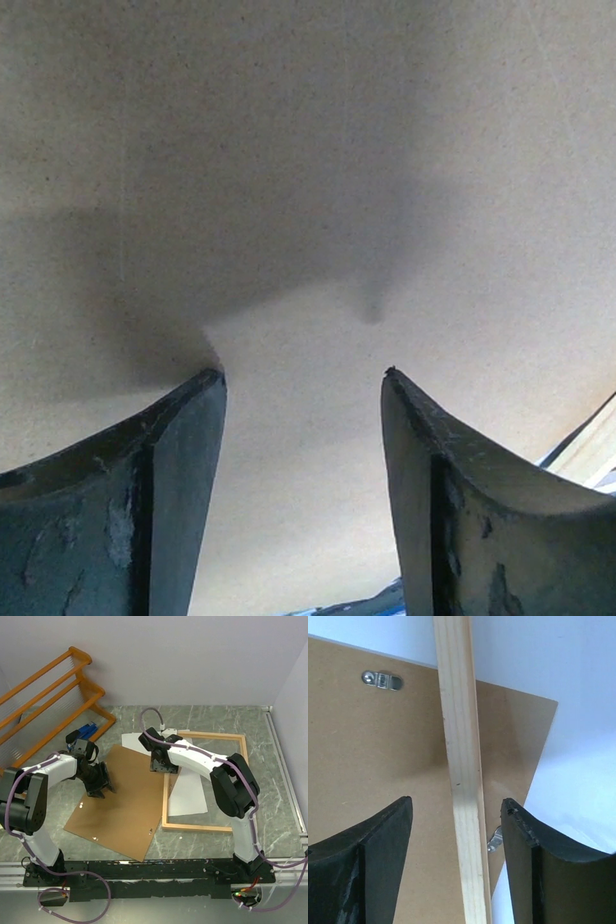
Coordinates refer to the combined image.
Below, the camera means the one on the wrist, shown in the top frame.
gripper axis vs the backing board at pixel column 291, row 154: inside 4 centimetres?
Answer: no
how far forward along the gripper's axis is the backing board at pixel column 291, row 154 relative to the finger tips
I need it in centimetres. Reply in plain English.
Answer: Moving straight along its axis, the tool tip reaches the level of the backing board at pixel column 291, row 154 after 1.6 centimetres.
